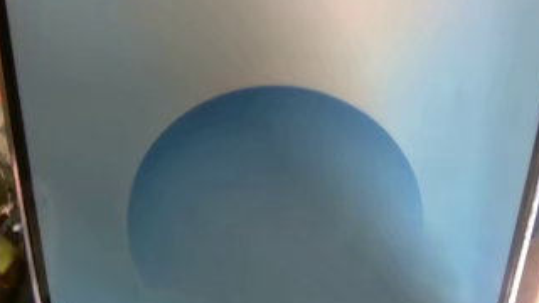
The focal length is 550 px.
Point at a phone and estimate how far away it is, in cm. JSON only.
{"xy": [287, 68], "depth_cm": 6.7}
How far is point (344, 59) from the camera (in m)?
0.07
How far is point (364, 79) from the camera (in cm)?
6.7
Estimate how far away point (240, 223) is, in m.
0.07
